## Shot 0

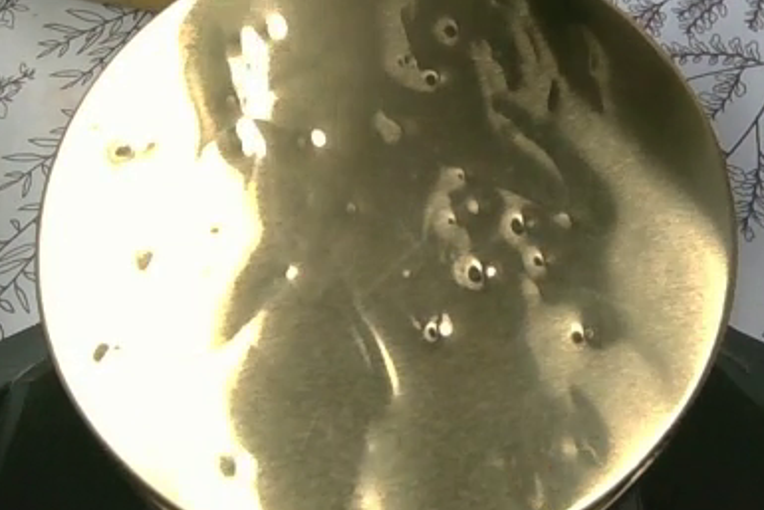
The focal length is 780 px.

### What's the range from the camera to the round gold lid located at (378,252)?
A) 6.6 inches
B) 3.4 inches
B

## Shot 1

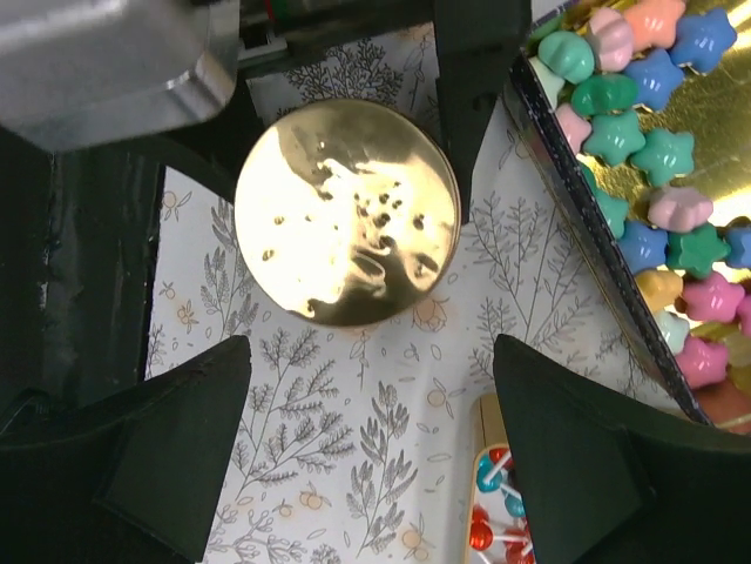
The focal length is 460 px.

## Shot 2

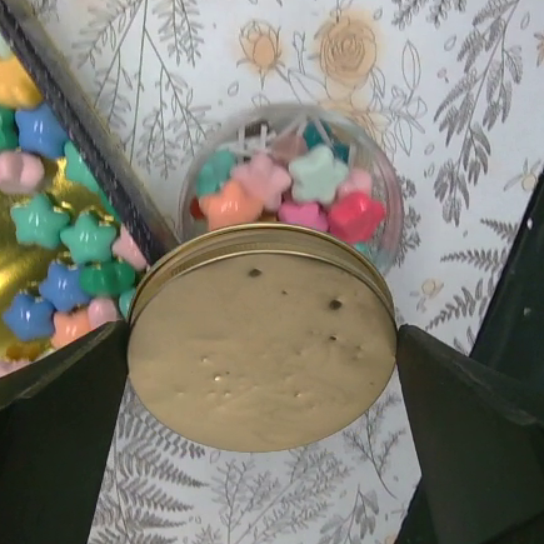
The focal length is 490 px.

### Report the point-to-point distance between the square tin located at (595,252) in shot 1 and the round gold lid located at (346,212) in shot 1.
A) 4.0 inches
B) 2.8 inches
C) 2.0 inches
A

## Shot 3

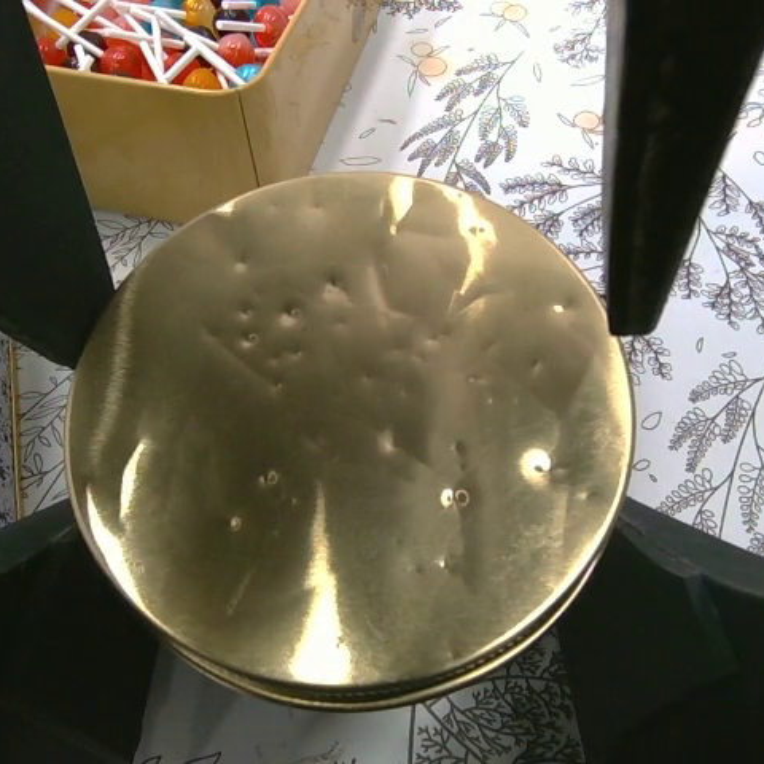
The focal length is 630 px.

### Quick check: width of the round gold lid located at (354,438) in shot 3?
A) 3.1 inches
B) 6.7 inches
A

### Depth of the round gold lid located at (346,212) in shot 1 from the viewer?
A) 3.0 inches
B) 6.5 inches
B

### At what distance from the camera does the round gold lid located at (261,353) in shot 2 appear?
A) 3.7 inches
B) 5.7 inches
B

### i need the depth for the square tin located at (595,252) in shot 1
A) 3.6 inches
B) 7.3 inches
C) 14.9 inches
B

